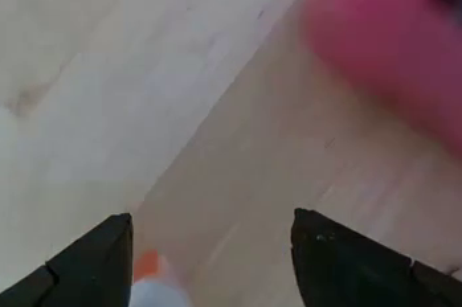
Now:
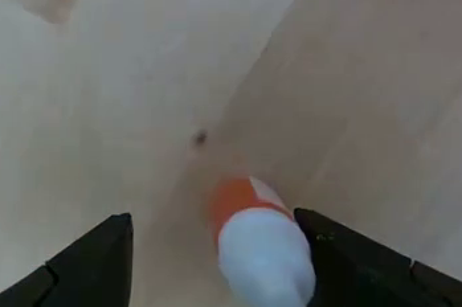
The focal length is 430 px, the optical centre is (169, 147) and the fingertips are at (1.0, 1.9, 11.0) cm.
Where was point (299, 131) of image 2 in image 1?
[205, 214]
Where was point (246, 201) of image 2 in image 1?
[153, 269]
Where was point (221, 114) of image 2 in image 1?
[147, 194]
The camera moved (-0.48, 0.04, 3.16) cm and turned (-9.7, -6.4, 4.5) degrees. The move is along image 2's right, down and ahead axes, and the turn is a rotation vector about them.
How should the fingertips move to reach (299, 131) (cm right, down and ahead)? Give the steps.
Same point in image 1: (205, 214)
Lens distortion: small
Without the rotation = (205, 214) rotated by (9.7, 6.4, -4.5) degrees = (256, 136)
Disparity in x = 256 − 299 = -43 px
Pixels from centre = 256 − 169 = 87 px
Depth = (focal length × move right − pixels from centre × move ahead) ÷ disparity = (430 × (-0.48) − 87 × 3.16) ÷ (-43) = (-206.4 − 274.92) ÷ (-43) = -481.32 ÷ (-43) = 11.2 cm
Right of the camera = (x − centre x) × depth ÷ focal length = (299 − 169) × 11.2 ÷ 430 = 3.4 cm
Down from the camera = (y − centre y) × depth ÷ focal length = (131 − 147) × 11.2 ÷ 430 = -0.4 cm
From the fingertips = (right, down, depth) − fingertips = (3.4, -0.4, 11.2) − (1.0, 1.9, 11.0) = (2.4, -2.3, 0.2) cm
Is that point where the fingertips would close? no
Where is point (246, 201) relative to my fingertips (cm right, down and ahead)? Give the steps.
Same point in image 1: (153, 269)
Lens distortion: small
Without the rotation = (153, 269) rotated by (9.7, 6.4, -4.5) degrees = (207, 192)
Disparity in x = 207 − 246 = -39 px
Pixels from centre = 207 − 169 = 38 px
Depth = (focal length × move right − pixels from centre × move ahead) ÷ disparity = (430 × (-0.48) − 38 × 3.16) ÷ (-39) = (-206.4 − 120.08) ÷ (-39) = -326.48 ÷ (-39) = 8.4 cm
Right of the camera = (x − centre x) × depth ÷ focal length = (246 − 169) × 8.4 ÷ 430 = 1.5 cm
Down from the camera = (y − centre y) × depth ÷ focal length = (201 − 147) × 8.4 ÷ 430 = 1.1 cm
From the fingertips = (right, down, depth) − fingertips = (1.5, 1.1, 8.4) − (1.0, 1.9, 11.0) = (0.5, -0.8, -2.6) cm
Is that point where the fingertips would close? maybe
